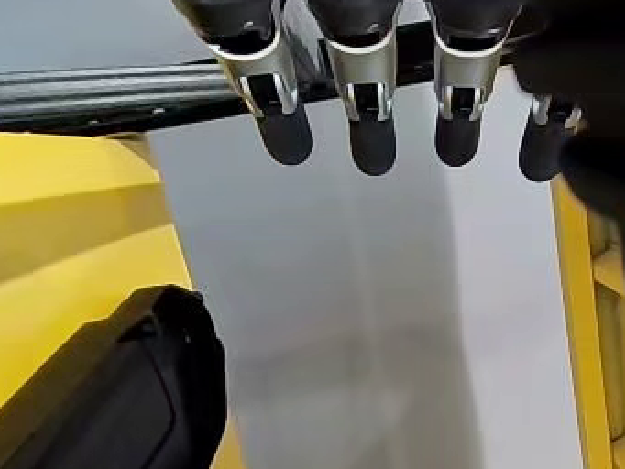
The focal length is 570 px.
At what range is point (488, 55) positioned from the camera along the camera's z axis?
0.16 metres

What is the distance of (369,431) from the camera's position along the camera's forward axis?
790 mm

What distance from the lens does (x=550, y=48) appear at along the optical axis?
6.2 cm

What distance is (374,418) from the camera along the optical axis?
0.79 metres

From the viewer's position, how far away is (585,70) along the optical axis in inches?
2.27

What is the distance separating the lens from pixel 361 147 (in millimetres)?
212
